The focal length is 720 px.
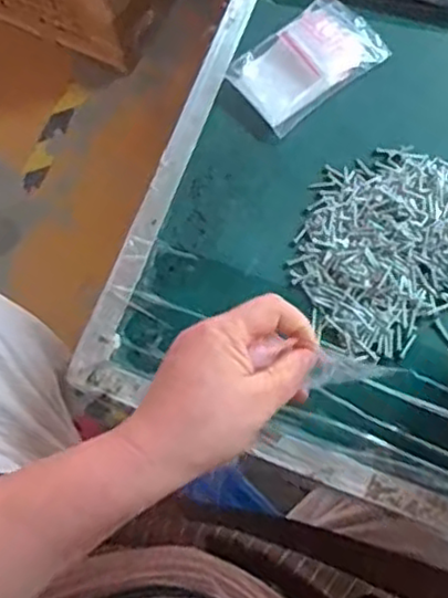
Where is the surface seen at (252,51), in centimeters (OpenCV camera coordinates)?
(2.3, -19.8, 55.9)

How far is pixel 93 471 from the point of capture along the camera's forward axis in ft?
1.216

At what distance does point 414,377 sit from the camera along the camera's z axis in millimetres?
502

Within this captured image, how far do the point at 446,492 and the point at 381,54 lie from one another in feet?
1.083

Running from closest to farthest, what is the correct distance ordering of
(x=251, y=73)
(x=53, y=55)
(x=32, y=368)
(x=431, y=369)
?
(x=431, y=369) → (x=251, y=73) → (x=32, y=368) → (x=53, y=55)

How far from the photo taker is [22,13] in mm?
1346

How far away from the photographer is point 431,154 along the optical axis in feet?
1.766

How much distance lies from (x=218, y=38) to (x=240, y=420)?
13.01 inches

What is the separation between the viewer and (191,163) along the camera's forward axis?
0.550m

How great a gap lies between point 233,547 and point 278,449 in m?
0.075

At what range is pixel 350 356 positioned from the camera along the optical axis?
1.661ft

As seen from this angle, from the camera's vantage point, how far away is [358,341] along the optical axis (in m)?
0.507

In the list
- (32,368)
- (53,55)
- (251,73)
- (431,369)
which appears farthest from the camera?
(53,55)

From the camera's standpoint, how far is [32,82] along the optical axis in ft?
4.590

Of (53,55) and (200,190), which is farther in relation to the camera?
(53,55)

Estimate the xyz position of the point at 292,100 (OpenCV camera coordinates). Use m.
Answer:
(0.054, -0.156, 0.550)

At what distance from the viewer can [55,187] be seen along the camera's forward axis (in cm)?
134.8

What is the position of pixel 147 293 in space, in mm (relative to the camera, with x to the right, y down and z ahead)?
(-55, -5, 530)

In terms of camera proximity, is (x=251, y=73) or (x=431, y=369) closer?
(x=431, y=369)

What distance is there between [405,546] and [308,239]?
0.245 meters

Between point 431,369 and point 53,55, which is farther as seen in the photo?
point 53,55

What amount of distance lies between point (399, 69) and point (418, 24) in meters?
0.050

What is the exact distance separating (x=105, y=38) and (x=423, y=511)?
3.435 ft
